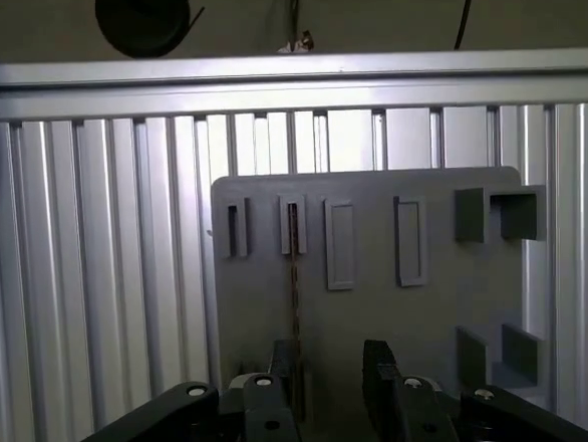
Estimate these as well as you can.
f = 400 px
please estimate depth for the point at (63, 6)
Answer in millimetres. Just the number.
1046

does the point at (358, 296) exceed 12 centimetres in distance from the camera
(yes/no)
Yes

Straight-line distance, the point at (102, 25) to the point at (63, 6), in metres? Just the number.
0.135

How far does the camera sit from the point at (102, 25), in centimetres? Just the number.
101.7

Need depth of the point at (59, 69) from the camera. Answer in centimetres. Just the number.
25.7

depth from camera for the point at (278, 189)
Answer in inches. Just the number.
10.1

